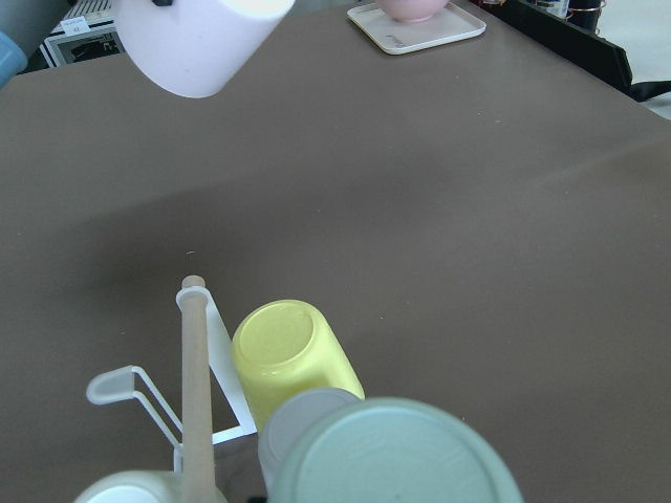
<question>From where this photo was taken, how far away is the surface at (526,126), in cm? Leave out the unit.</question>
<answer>70.0</answer>
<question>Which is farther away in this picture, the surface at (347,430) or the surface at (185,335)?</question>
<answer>surface at (185,335)</answer>
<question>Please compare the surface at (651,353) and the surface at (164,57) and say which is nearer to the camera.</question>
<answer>surface at (164,57)</answer>
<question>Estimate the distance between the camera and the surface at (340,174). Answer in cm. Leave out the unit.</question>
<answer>67.1</answer>
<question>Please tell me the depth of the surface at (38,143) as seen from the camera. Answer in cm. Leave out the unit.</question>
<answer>87.1</answer>
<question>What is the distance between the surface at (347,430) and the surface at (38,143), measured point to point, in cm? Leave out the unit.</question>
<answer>95.4</answer>
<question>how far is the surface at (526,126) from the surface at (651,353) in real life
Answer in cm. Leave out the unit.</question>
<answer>39.3</answer>
